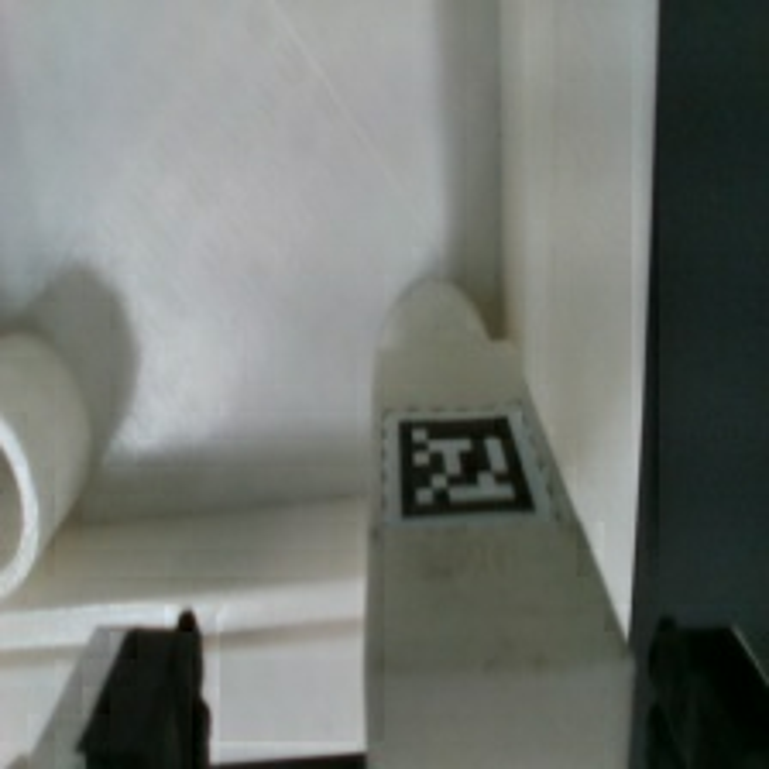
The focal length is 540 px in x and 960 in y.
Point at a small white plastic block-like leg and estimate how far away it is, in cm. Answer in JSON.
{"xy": [496, 636], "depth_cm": 6.7}
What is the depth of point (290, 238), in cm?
14.3
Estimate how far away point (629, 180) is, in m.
0.11
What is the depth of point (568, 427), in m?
0.12
